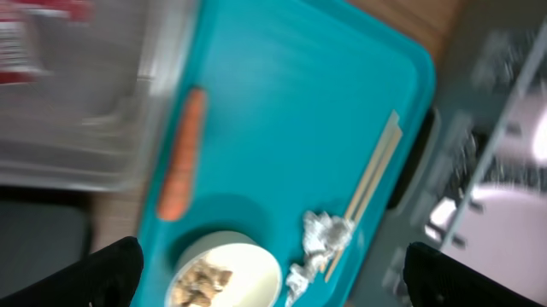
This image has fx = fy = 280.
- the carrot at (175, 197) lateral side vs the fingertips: left
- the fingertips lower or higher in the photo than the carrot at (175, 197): lower
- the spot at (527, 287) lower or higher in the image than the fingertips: lower
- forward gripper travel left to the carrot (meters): 0.14
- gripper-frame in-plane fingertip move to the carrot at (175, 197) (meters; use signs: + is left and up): 0.09, -0.07
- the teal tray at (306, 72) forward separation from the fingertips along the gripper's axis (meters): 0.24
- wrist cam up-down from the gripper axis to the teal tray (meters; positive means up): 0.02
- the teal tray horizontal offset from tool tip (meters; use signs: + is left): -0.03
